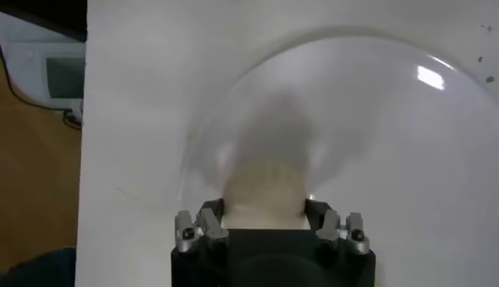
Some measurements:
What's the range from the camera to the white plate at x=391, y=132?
That's 0.250 meters.
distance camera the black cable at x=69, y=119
It's about 0.903 meters away.
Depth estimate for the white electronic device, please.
Maybe 0.804 meters.
